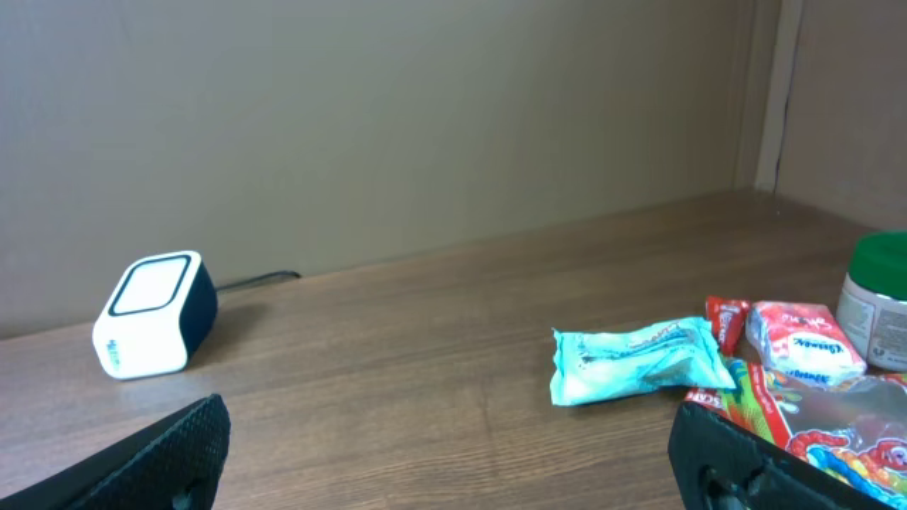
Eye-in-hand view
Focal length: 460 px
Is the gripper currently to the right of the teal packet at <615, 366>, so that it must move left? True or false?
false

What's the horizontal offset of the green-lidded jar at <870, 313> from the tool tip in this view? Report lengths in mm. Number only. Positive means right.
297

How far apart are the fingertips and the candy bag at <795, 335>? Report lengths in mm. Number only.
347

Ignoring left-right and up-down, how far ahead of the fingers along the gripper's axis is the green-lidded jar at <870, 313>? Report lengths in mm. Number only.
206

